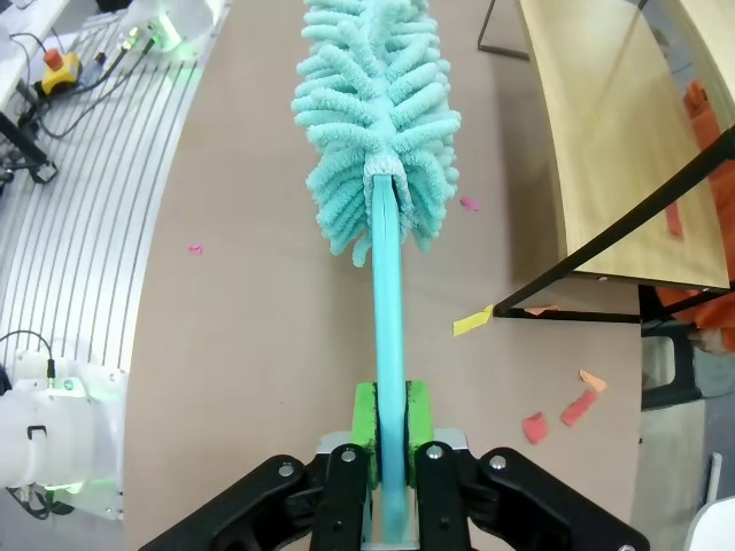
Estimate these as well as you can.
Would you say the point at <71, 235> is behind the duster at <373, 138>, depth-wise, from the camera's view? Yes.
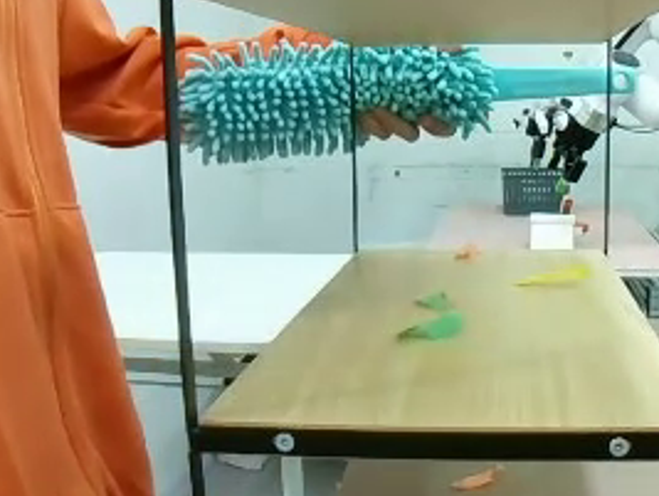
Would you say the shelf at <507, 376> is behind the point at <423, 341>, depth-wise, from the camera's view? No.
